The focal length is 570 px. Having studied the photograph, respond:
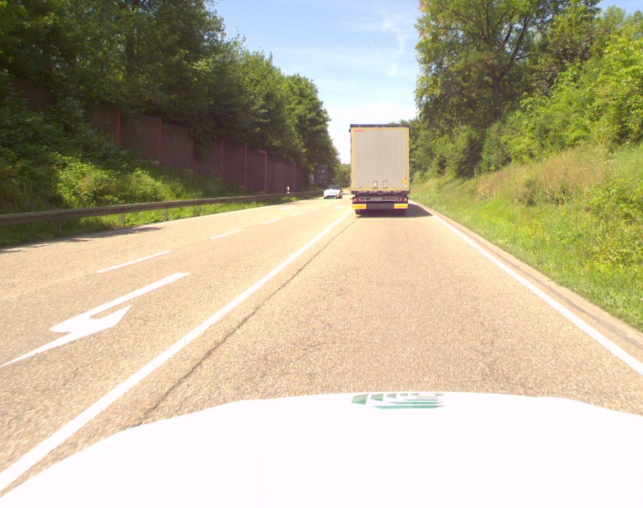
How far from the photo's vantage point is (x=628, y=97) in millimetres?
15289

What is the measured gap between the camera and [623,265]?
28.0 ft

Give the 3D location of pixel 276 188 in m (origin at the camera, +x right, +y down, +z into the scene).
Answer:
(-4.13, -6.53, 57.22)

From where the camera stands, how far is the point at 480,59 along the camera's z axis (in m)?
36.5

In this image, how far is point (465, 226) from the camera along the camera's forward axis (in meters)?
18.4

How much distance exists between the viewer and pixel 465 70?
39795 mm

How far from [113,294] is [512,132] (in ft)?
106

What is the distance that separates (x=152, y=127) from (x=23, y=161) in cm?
1595

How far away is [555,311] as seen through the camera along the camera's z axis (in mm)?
6328

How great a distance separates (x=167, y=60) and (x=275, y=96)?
23240 millimetres

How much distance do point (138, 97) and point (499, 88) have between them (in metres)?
24.5

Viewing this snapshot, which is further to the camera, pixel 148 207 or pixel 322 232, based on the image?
pixel 148 207

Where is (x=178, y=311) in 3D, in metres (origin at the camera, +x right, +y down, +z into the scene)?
(-1.64, 0.64, 7.18)

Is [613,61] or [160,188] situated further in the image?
[160,188]

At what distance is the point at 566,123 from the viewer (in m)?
22.0

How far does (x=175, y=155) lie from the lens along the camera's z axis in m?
39.3

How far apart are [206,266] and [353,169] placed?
13.4 metres

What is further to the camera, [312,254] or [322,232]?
[322,232]

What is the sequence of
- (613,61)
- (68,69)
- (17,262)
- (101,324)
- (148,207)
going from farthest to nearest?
(68,69) > (148,207) > (613,61) > (17,262) > (101,324)

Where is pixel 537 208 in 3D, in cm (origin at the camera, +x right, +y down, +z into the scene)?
(698, -141, 1757)

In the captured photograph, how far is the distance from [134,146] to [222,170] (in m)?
12.0

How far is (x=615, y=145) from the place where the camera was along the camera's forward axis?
15.7m

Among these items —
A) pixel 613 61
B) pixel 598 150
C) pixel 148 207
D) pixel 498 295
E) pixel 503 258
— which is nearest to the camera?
pixel 498 295
